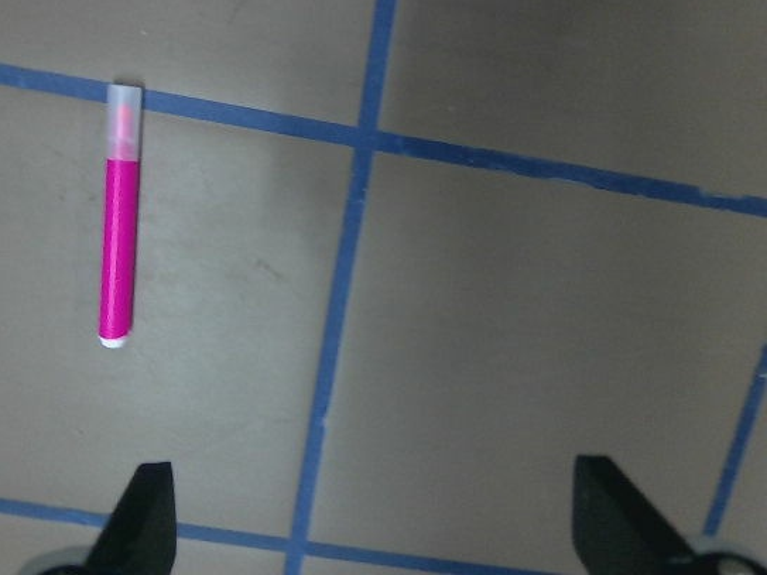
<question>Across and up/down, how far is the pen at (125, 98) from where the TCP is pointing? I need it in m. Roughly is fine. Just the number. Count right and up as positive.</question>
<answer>-0.11, 0.11</answer>
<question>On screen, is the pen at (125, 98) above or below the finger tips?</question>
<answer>above</answer>
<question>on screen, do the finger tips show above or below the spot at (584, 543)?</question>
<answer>above</answer>
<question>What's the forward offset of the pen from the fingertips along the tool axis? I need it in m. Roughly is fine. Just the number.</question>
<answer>0.17</answer>
